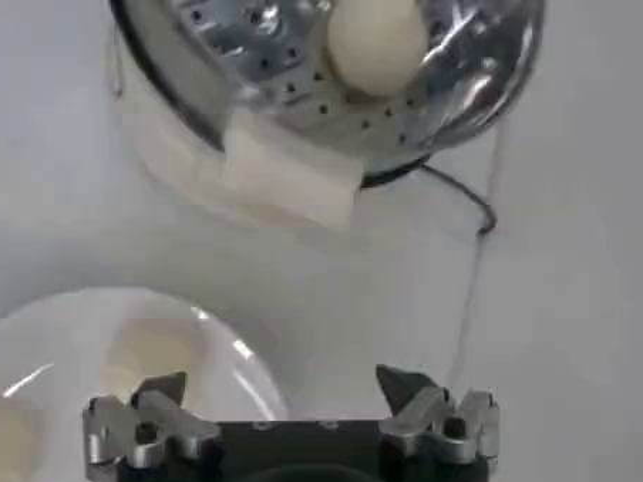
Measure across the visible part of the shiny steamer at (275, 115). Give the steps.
Actual size: about 28.9 cm
Edge pixels: (120, 115), (504, 115)
Apparent size = 504 - 120 = 384 px
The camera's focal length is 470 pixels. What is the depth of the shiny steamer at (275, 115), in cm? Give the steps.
Depth = focal length * actual size / apparent size = 470 * 28.9 / 384 = 35.4 cm
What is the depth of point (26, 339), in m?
0.358
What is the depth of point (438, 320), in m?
0.513
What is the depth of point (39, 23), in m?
0.415
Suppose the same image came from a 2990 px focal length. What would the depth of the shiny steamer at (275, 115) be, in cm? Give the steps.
Depth = focal length * actual size / apparent size = 2990 * 28.9 / 384 = 225.0 cm
